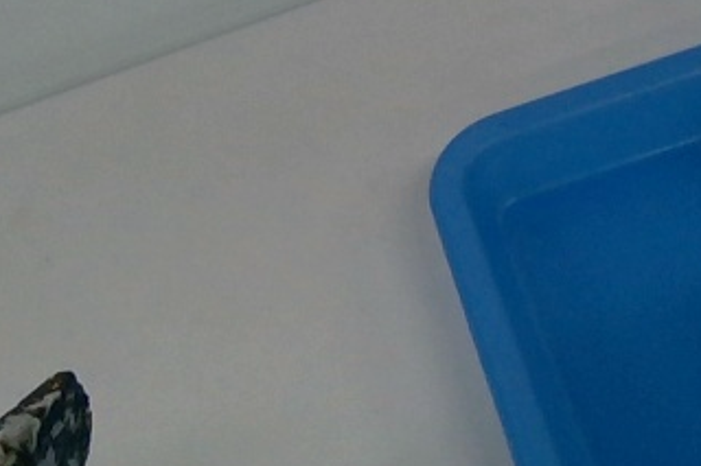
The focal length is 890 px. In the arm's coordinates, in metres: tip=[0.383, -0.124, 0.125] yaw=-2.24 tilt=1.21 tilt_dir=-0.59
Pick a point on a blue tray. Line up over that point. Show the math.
Blue tray: at (660, 276)
Where the gripper would land: below the image
Error right in the image ~ 0.052 m
Error up in the image ~ 0.139 m
Image right, in the arm's axes = (cos(yaw), sin(yaw)) = (cos(-2.24), sin(-2.24)) = (-0.620, -0.784)
Image up, in the arm's axes = (-sin(yaw), cos(yaw)) = (0.784, -0.620)
Move = error right * image right + error up * image up = 0.052 * (-0.620, -0.784) + 0.139 * (0.784, -0.620) = (0.077, -0.127) m
Goal = tip + move = (0.383, -0.124) + (0.077, -0.127) = (0.460, -0.251) m
Distance to move = sqrt(0.077**2 + (-0.127)**2) = 0.149 m
Lined up already (within 0.02 m)? 0.149 >= 0.02, so no
